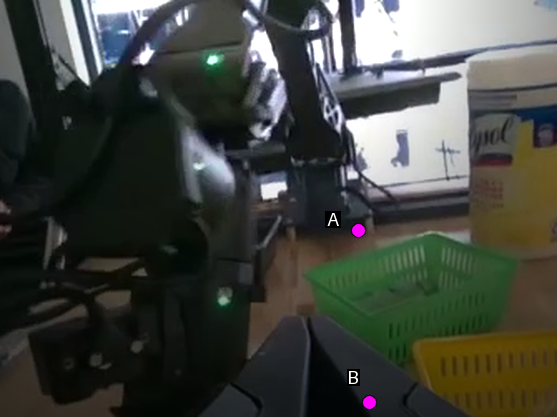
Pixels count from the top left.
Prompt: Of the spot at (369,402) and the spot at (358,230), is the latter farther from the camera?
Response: yes

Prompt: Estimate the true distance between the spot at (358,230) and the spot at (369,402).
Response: 672 mm

